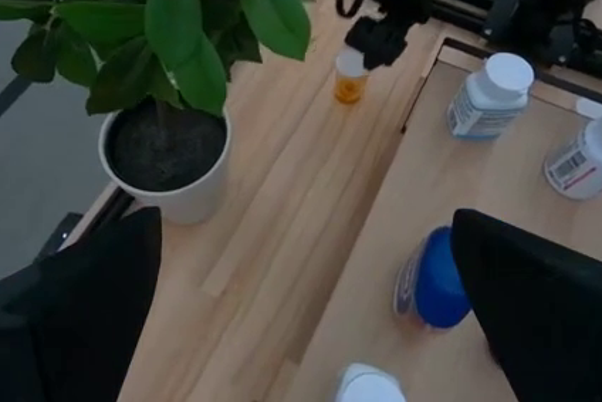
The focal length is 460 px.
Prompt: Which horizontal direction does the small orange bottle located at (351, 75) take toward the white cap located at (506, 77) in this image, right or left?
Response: right

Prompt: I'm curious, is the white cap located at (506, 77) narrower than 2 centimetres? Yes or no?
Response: no

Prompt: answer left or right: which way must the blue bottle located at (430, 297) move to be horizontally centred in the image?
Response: left

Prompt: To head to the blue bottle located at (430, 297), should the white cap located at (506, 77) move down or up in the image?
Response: down

